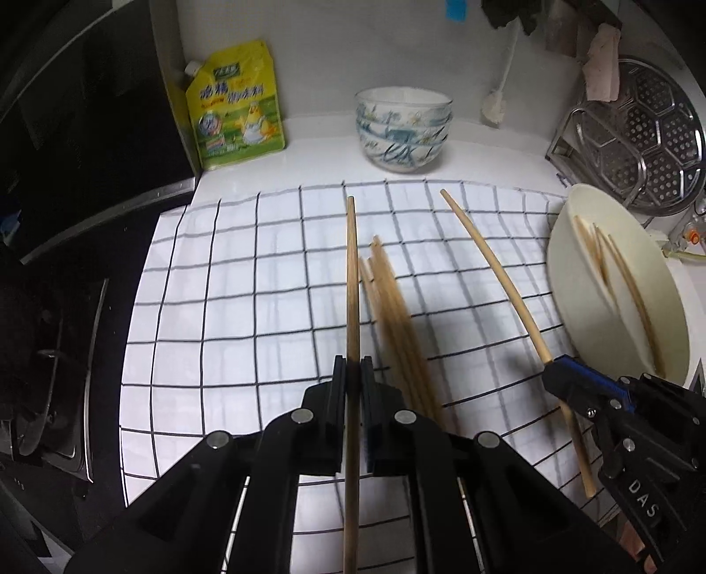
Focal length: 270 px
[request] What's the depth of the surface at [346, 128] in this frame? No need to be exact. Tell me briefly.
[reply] 353 mm or so.
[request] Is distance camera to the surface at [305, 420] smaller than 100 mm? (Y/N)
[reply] Y
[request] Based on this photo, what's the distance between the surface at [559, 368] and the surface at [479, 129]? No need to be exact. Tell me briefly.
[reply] Straight line: 441 mm.
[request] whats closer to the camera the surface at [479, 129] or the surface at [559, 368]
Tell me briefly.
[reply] It looks like the surface at [559, 368] is nearer.
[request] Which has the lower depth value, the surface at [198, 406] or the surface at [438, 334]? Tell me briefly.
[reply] The surface at [198, 406] is in front.
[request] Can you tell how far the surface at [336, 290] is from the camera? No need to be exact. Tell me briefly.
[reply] I'd estimate 227 mm.
